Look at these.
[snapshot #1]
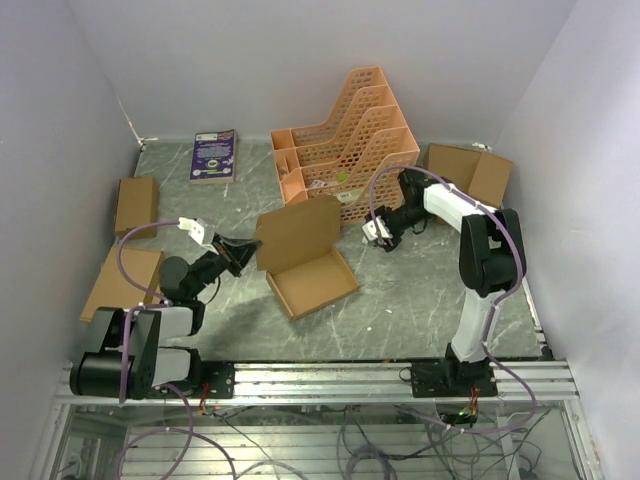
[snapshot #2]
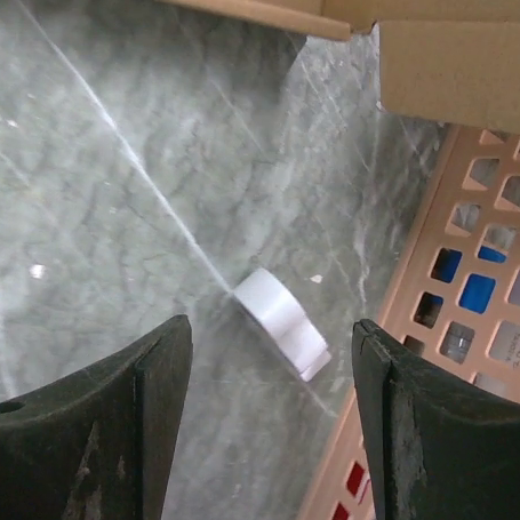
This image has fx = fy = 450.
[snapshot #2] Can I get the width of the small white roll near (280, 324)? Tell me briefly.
Probably around 1.5 centimeters.

